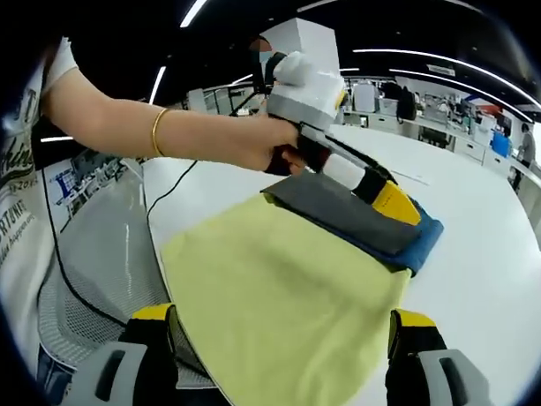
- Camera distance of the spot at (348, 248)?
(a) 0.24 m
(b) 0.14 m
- (a) 0.24 m
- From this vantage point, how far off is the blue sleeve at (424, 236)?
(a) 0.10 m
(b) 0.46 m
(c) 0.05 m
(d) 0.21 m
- (d) 0.21 m
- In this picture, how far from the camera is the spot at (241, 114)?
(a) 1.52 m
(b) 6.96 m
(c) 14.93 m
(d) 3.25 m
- (a) 1.52 m
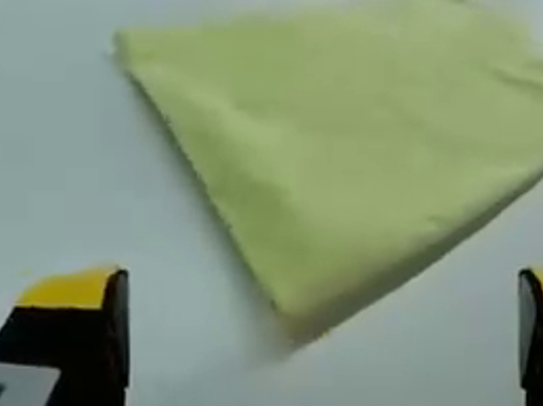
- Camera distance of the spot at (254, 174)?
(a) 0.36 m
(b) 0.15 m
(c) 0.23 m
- (c) 0.23 m
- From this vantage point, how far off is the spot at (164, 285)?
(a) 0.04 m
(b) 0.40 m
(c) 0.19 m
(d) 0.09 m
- (c) 0.19 m
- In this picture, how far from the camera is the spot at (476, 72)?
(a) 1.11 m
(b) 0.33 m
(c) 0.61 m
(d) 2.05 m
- (b) 0.33 m
